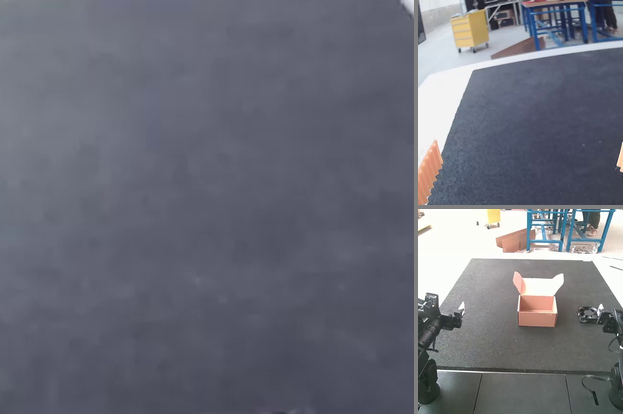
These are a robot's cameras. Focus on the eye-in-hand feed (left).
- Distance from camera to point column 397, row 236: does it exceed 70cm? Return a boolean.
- False
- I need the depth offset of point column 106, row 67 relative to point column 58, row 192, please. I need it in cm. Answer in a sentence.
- Point column 106, row 67 is more remote from the camera than point column 58, row 192 by 17.8cm.
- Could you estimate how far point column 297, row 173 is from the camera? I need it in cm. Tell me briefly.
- Measured from the camera, point column 297, row 173 is 59.6cm away.
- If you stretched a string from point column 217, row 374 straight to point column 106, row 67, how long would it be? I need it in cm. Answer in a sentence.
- From point column 217, row 374 to point column 106, row 67 it is 37.8cm.
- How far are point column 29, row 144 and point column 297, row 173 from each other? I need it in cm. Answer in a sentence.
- The actual distance between point column 29, row 144 and point column 297, row 173 is close to 17.1cm.
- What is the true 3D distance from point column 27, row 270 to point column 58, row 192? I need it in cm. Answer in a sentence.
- In the real scene, point column 27, row 270 and point column 58, row 192 are separated by 8.2cm, point to point.
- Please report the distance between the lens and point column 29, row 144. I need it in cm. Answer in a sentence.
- The distance from the camera to point column 29, row 144 is 64.9cm.
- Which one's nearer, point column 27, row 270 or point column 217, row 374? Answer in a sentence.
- Between point column 27, row 270 and point column 217, row 374, the one that comes first in depth is point column 217, row 374.
